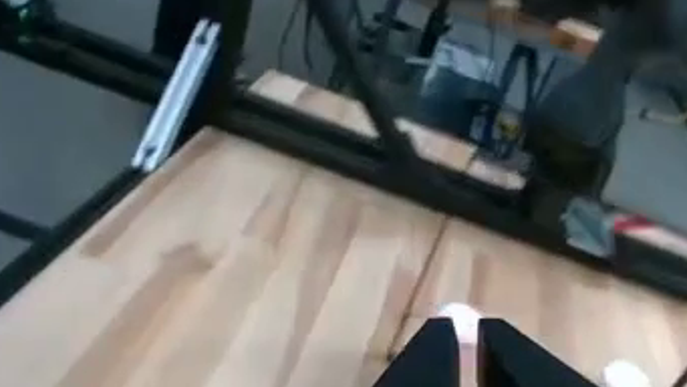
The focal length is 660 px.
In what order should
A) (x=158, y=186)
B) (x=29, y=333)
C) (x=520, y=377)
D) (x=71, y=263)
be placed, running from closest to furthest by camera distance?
(x=520, y=377) < (x=29, y=333) < (x=71, y=263) < (x=158, y=186)

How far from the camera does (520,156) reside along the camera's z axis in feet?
2.229

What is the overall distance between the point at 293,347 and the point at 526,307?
0.229m

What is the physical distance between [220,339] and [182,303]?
4.3 cm

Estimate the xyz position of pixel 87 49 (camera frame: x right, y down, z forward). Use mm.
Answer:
(-266, -150, 734)

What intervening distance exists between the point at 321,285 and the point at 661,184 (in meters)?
2.847

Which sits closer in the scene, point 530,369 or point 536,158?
point 530,369

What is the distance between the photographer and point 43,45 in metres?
0.721

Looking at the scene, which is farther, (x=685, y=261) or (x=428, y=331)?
(x=685, y=261)

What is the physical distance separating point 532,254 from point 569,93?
6.64 inches

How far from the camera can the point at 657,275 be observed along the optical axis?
0.651 m

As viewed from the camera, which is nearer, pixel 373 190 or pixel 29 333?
pixel 29 333

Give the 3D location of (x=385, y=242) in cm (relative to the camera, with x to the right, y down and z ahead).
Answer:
(4.1, 4.6, 60.7)

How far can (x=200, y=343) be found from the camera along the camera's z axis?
45.0cm

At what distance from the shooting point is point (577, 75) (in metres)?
0.576

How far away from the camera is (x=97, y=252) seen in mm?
501

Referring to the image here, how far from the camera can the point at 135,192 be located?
0.574m

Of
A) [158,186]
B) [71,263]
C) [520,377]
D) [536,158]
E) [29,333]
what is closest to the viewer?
[520,377]

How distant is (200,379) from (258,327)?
6.4cm

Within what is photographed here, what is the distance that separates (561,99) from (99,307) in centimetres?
41.9

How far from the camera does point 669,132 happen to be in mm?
3595

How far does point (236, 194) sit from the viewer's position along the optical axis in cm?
61.0

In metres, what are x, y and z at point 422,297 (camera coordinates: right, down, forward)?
(0.068, 0.088, 0.550)
